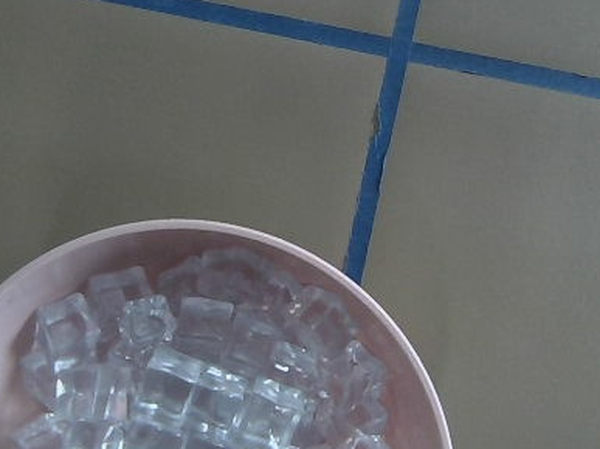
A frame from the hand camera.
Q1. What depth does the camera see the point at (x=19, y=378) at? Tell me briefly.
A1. Somewhere near 321 millimeters.

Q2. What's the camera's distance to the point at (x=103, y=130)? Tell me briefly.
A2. The depth is 362 millimeters.

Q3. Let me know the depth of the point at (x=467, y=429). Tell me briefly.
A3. The camera is 359 millimeters from the point at (x=467, y=429).

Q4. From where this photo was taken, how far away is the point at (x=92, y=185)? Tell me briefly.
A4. The camera is 364 millimeters from the point at (x=92, y=185).

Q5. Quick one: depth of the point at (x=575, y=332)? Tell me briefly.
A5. Looks like 354 millimeters.

